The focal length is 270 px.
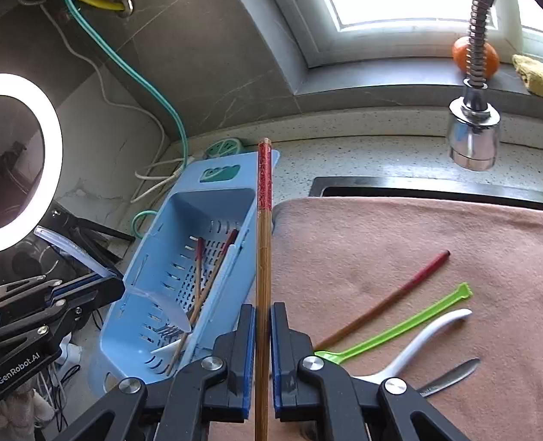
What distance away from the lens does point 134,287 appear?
1.099 feet

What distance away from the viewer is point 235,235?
37.6 cm

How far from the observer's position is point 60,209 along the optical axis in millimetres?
343

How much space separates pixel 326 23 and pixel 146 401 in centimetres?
53.0

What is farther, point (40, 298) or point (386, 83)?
point (386, 83)

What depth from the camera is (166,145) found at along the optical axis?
1.999 feet

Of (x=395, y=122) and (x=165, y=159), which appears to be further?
(x=165, y=159)

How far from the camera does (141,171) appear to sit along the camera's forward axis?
1.824 feet

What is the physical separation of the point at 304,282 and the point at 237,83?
1.158 feet

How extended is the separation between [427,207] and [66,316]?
1.051 feet

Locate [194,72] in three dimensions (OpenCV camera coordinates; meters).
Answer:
(-0.136, -0.274, 0.419)

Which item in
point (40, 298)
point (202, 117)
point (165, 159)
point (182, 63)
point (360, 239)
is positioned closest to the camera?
point (40, 298)

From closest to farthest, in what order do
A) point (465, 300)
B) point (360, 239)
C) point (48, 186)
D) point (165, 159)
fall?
point (465, 300), point (360, 239), point (48, 186), point (165, 159)

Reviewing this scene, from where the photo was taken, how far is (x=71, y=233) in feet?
1.197

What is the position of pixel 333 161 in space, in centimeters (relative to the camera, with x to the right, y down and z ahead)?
(9.7, -9.2, 40.3)

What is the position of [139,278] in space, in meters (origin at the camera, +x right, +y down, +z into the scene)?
(-0.190, 0.081, 0.342)

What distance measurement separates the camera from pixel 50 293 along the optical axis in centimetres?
13.8

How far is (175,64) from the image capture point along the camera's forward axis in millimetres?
409

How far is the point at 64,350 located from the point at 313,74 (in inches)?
28.98

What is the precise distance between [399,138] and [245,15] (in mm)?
297

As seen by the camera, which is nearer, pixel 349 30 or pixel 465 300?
pixel 465 300

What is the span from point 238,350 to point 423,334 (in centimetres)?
16.6

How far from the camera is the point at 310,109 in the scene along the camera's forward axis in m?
0.421
